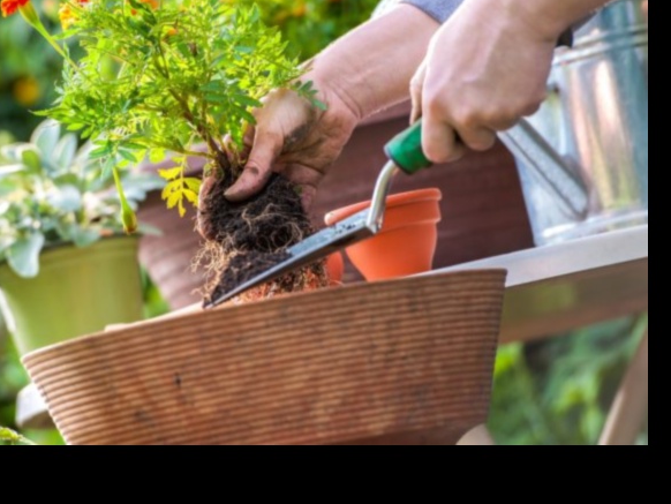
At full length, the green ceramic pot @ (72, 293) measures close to 0.5 feet.
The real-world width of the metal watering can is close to 0.7 feet.
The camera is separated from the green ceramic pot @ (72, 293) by 7.7 feet.
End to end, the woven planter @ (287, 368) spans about 1.0 feet.
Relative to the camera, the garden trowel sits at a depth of 4.9 feet.
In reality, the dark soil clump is 0.4 feet wide.
